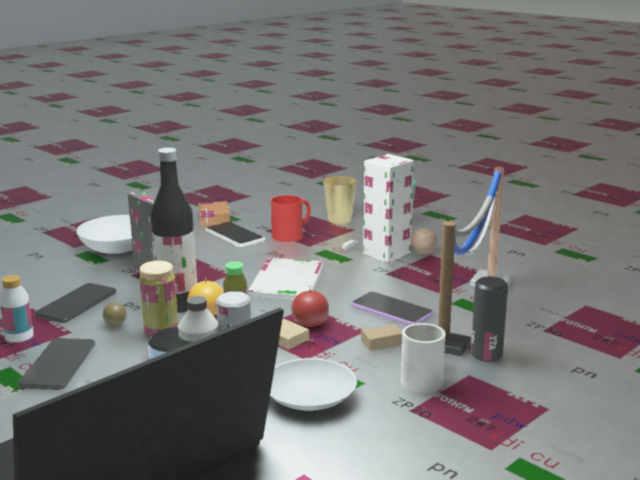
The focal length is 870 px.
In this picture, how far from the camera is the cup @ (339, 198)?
~6.7 feet

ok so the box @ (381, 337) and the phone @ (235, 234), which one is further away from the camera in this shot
the phone

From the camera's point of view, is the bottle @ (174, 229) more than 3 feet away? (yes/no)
yes

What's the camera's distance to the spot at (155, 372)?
~3.3 feet

